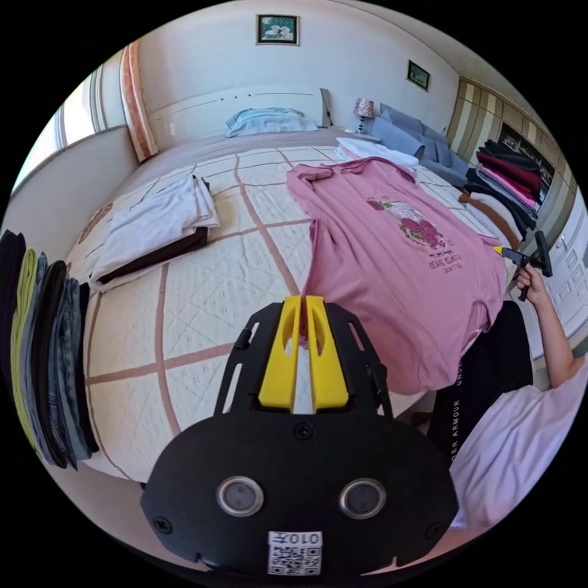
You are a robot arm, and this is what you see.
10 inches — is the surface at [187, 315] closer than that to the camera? yes
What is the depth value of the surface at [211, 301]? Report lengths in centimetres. Close to 21.1 centimetres.
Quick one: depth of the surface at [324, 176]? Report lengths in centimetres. Its depth is about 40.5 centimetres.
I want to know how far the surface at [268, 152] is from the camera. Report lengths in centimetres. Close to 58.8 centimetres.
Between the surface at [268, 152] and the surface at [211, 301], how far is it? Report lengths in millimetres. approx 750 millimetres
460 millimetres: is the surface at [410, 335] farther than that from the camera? no
